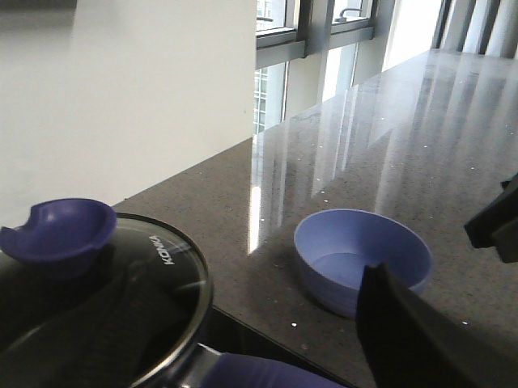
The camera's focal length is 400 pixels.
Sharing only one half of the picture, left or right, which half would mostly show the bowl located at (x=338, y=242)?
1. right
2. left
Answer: 1
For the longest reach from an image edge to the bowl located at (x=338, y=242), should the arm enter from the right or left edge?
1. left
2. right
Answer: 1
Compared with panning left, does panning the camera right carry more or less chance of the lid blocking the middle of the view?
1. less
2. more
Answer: 1
